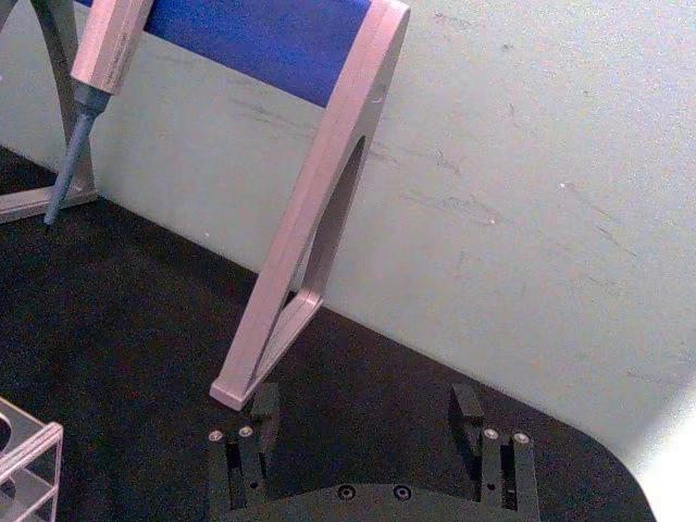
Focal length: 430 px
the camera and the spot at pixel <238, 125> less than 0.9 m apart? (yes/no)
yes
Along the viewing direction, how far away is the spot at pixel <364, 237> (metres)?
0.416 m
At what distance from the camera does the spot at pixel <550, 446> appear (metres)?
0.380 m
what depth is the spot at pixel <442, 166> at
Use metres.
0.378 m
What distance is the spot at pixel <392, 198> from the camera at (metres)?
0.398 m
